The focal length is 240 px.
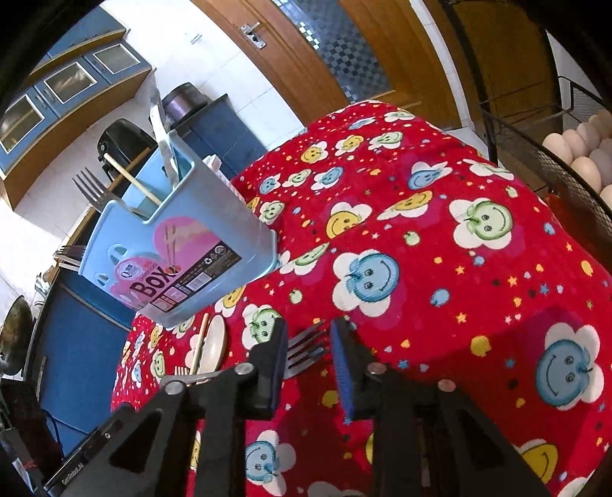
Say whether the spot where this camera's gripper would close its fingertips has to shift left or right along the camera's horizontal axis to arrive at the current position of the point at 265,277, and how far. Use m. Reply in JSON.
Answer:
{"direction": "left", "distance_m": 0.032}

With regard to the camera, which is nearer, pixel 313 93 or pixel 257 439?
pixel 257 439

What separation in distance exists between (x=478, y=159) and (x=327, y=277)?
0.481 feet

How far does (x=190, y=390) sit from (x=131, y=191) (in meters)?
0.213

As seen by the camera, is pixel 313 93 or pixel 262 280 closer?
pixel 262 280

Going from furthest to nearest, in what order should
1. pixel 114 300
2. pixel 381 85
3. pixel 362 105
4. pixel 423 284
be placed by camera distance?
1. pixel 381 85
2. pixel 114 300
3. pixel 362 105
4. pixel 423 284

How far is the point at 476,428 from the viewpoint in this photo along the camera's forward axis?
4.3 centimetres

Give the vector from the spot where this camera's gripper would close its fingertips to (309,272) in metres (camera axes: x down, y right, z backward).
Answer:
(-0.032, 0.000, -0.017)

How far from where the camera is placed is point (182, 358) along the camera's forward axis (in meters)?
0.182

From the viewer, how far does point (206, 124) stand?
36.97 inches

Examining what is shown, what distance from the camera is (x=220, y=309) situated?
186 mm

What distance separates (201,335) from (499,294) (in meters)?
0.214

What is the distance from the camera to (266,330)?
0.149 m

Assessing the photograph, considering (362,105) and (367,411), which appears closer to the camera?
(367,411)

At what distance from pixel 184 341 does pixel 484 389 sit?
227mm

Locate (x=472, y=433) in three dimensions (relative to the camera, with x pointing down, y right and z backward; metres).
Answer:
(0.050, 0.049, -0.043)

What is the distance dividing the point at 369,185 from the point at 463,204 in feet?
0.287

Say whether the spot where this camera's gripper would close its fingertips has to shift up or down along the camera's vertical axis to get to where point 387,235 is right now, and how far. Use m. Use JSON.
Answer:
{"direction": "up", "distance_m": 0.053}

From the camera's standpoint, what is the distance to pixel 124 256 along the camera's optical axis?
0.518 ft

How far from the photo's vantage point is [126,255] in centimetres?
15.8

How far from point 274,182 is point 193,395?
0.927 feet

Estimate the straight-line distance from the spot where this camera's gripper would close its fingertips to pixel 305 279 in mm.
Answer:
32

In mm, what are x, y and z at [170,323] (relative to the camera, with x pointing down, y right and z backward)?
(70, -165, -243)

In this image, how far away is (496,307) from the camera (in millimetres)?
75

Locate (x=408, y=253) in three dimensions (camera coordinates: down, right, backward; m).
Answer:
(-0.006, 0.054, -0.115)

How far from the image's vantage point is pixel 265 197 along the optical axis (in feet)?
0.952

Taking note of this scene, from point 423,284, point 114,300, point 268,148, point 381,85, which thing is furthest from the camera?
point 268,148
